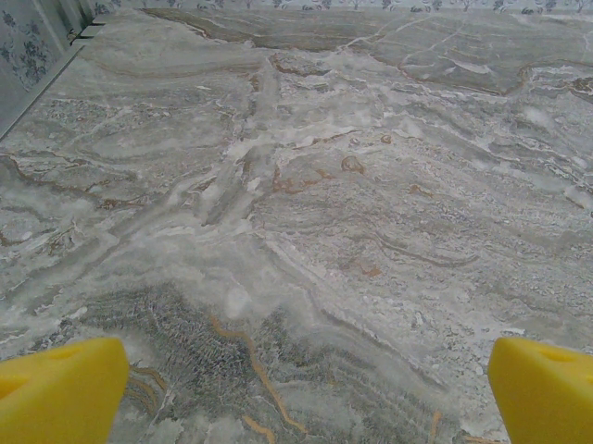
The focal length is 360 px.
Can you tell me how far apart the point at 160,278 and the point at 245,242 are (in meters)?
0.04

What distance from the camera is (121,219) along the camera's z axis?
0.20m

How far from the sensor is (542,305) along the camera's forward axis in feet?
0.54

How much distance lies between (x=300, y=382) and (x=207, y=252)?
0.08 m

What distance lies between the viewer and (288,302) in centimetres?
16.8

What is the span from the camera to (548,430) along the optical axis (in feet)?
0.24

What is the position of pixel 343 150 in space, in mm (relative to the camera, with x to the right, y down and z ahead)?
(27, -46, 232)

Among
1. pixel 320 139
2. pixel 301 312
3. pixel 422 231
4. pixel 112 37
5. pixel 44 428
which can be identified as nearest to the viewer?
pixel 44 428

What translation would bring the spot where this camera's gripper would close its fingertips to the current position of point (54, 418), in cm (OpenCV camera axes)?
(-4.9, 0.3, -2.4)

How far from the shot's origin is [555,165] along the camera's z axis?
22.1 cm

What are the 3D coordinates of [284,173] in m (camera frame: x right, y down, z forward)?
(-0.010, -0.030, 0.220)

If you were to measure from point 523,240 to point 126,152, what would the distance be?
239 millimetres

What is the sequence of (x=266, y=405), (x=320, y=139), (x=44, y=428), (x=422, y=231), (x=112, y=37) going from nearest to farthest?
(x=44, y=428)
(x=266, y=405)
(x=422, y=231)
(x=320, y=139)
(x=112, y=37)

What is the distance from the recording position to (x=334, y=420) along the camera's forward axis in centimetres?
13.8

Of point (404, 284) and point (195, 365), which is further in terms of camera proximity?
point (404, 284)

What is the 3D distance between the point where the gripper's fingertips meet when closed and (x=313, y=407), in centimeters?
6.0

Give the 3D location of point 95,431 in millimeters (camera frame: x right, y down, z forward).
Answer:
(-47, 48, 82)

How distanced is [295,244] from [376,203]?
2.09 inches

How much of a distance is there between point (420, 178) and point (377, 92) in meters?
0.09

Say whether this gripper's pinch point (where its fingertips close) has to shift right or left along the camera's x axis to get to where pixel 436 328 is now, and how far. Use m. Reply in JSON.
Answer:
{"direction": "right", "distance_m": 0.058}

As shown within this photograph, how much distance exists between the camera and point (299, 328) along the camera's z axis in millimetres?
160

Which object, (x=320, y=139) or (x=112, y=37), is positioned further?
(x=112, y=37)

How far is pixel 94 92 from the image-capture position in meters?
0.28

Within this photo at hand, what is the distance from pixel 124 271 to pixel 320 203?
0.352ft

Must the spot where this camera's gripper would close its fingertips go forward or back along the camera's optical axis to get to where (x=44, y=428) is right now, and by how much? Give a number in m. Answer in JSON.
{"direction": "back", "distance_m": 0.026}

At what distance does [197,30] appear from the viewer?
33.8 centimetres

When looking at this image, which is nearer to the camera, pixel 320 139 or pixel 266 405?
pixel 266 405
